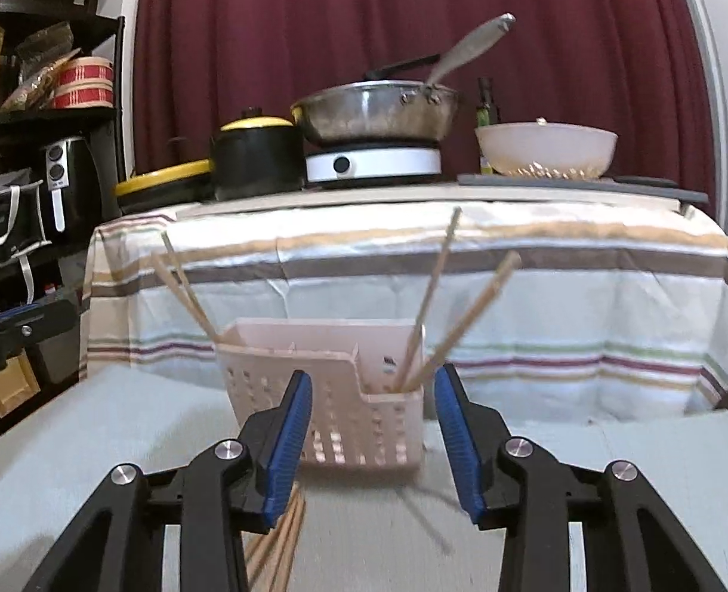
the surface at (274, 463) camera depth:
8 centimeters
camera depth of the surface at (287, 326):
35 centimeters
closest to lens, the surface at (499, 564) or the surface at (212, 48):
the surface at (499, 564)
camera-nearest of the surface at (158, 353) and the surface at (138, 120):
the surface at (158, 353)
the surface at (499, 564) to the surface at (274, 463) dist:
25 centimeters
